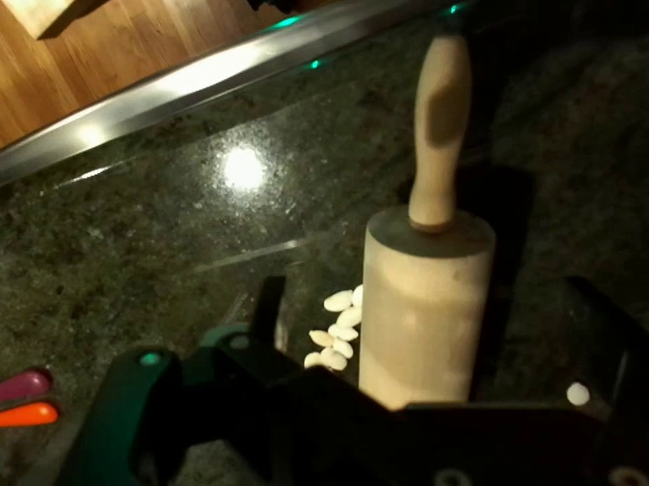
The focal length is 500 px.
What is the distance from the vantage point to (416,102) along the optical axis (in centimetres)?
25.1

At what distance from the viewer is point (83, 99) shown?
1.338 m

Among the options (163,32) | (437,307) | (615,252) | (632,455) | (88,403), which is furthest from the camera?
(163,32)

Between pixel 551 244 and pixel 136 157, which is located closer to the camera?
pixel 551 244

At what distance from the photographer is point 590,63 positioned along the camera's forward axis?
227 mm

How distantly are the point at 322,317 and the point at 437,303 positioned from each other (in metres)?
0.119

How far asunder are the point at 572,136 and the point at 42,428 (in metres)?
0.485

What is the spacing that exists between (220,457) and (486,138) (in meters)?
0.342

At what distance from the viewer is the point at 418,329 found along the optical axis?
0.229 meters

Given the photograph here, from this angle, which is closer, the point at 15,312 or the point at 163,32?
the point at 15,312

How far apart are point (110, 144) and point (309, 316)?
0.541ft

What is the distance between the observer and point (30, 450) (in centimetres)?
47.1

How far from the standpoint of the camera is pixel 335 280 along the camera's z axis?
311 mm

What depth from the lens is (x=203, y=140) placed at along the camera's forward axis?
286 mm

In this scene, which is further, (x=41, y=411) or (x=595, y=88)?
(x=41, y=411)

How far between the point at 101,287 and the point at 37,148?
0.108 metres

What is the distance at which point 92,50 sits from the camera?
4.162 feet

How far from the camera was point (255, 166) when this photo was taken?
28.7cm

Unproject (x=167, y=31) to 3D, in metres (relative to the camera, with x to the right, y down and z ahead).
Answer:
(-0.380, -0.515, 1.208)

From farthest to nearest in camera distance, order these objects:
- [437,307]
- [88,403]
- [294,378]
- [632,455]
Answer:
[88,403] → [437,307] → [294,378] → [632,455]

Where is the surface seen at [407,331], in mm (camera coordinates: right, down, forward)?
(39, 41, 232)

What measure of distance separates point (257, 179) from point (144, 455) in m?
0.219

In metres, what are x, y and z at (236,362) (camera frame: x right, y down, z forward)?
(-0.019, 0.026, 0.109)
